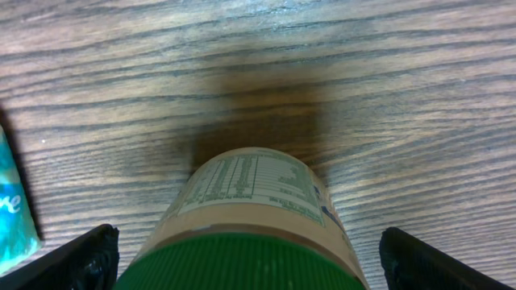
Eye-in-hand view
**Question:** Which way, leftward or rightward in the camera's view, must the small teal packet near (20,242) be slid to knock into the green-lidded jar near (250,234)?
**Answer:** Rightward.

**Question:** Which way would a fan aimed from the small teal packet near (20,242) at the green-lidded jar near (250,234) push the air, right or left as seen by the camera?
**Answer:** Right.

